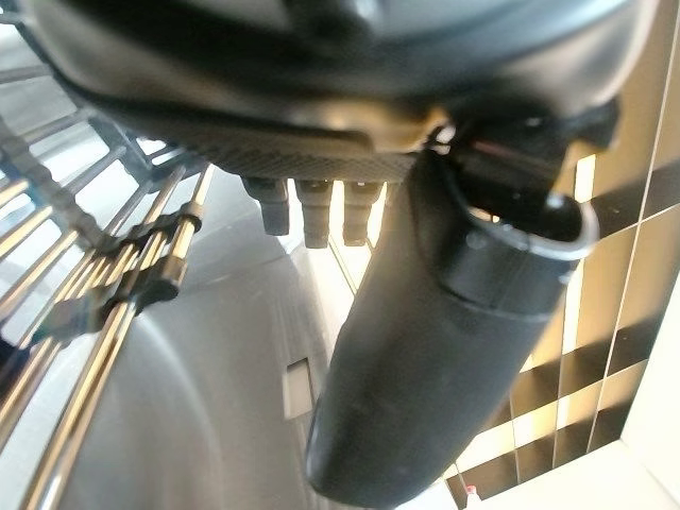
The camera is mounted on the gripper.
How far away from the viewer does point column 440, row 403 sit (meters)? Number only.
0.061
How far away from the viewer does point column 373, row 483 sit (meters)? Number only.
0.076
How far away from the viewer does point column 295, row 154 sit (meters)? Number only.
0.065
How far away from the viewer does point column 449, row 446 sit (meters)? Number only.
0.068
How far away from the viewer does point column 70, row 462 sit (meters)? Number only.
0.090
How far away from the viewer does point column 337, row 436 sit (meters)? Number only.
0.075
